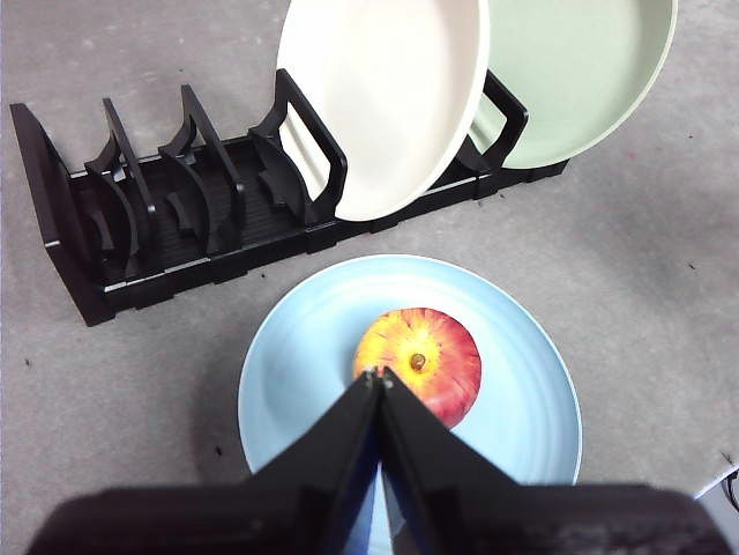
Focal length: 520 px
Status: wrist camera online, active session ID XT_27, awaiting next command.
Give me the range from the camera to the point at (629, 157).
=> about 50.9 cm
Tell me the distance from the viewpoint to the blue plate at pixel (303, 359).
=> about 33.3 cm
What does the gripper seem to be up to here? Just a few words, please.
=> Reaching for the apple
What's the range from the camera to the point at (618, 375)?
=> about 36.6 cm
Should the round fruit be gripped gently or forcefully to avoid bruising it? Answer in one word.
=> Gently
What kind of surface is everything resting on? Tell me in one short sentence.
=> Everything rests on a plain, grayish surface with a few small dark marks.
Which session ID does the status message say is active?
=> Session ID XT_27
